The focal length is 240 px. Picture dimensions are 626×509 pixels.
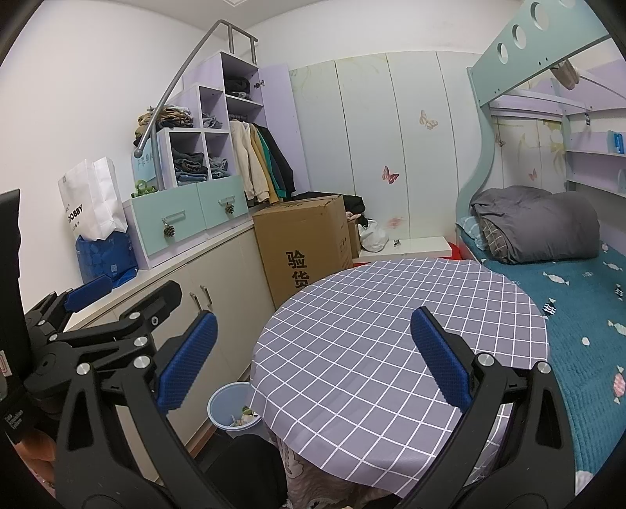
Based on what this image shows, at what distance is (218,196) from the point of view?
47.30 inches

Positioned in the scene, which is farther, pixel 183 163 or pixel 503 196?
pixel 503 196

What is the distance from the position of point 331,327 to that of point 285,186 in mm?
1227

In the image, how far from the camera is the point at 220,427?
2.017 feet

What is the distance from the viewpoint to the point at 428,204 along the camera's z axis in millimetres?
1646

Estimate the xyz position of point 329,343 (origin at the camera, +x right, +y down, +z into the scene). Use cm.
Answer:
(2.6, 17.9, 39.7)

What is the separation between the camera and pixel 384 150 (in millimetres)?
1629

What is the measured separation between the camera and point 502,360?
0.806 ft

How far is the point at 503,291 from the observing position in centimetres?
39.7

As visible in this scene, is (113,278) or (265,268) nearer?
(113,278)

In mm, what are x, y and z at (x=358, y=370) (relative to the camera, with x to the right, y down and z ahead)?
(67, 194, 323)

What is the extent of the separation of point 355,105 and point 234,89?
2.986 ft

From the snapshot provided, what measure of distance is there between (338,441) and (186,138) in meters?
1.358

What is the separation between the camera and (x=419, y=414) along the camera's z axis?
0.219m

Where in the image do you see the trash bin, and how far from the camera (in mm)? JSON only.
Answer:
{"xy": [230, 408], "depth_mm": 814}

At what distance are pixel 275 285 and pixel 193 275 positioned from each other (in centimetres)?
56.9

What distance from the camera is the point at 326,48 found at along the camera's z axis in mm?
1472

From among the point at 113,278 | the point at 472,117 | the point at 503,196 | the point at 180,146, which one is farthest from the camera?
the point at 472,117
